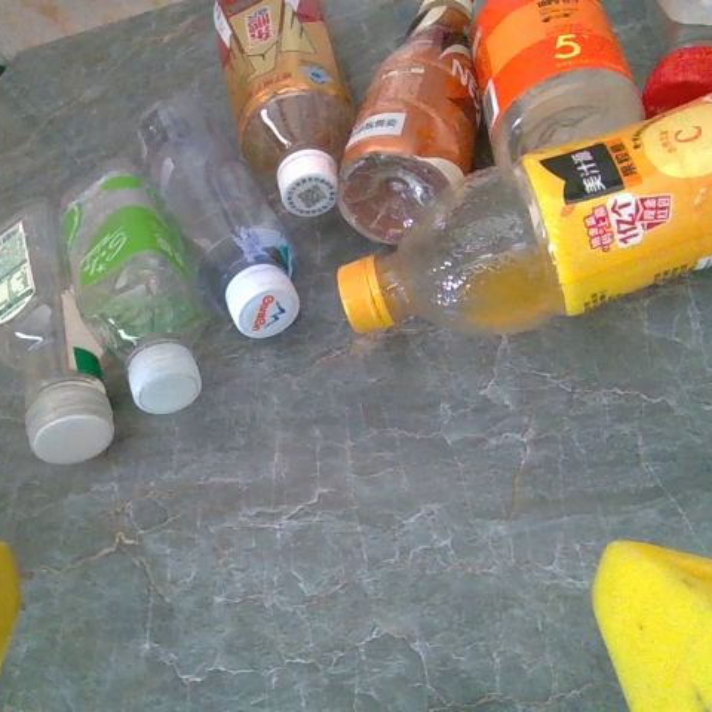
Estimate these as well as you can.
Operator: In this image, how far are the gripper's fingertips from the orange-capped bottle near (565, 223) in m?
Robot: around 0.151 metres
